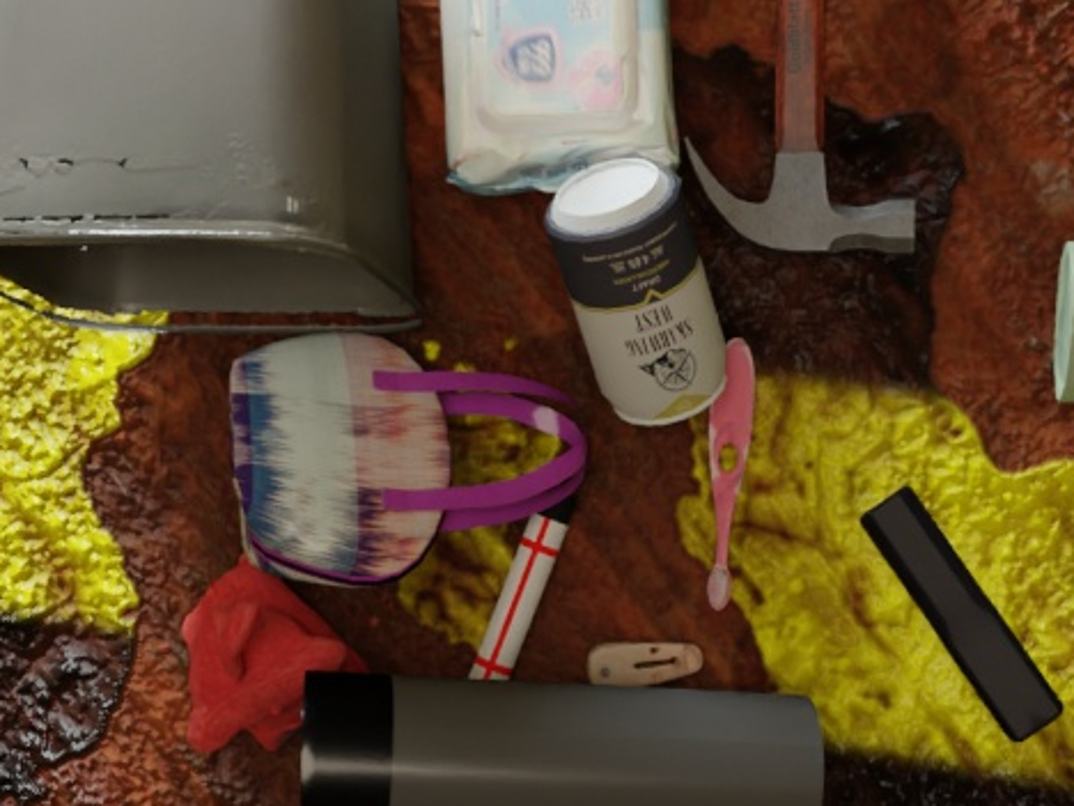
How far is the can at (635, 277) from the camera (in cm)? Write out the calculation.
Edges: (598, 163), (685, 419)
Real size ≈ 12.8 cm
Size in pixels = sqrt((685 - 598)^2 + (419 - 163)^2) = 270 px
Focal length ≈ 2110 px
Depth = focal length * real size / size in pixels = 2110 * 12.8 / 270 = 100.0 cm
